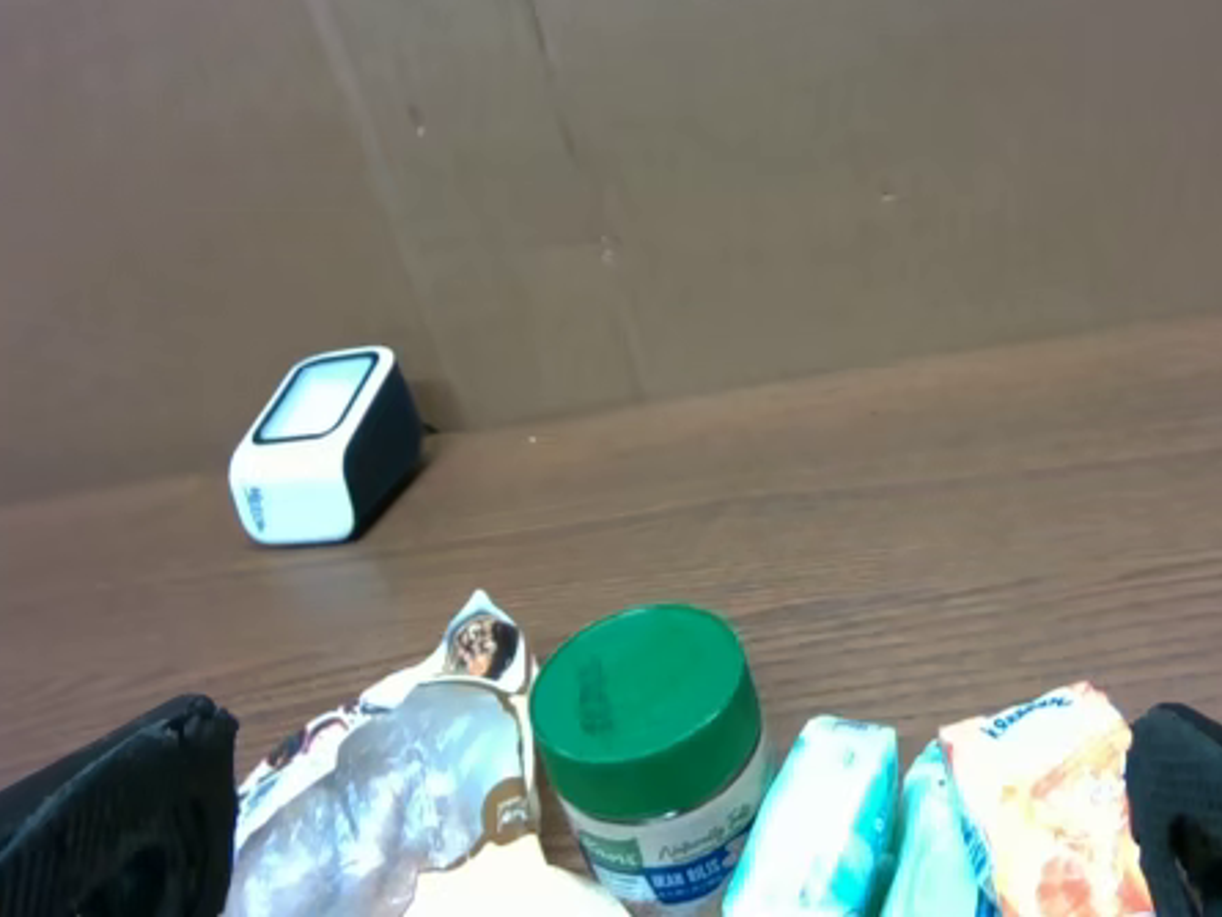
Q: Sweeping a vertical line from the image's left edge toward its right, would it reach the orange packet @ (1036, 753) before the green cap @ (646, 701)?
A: No.
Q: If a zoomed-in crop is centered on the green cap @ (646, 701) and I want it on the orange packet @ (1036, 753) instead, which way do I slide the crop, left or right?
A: Right.
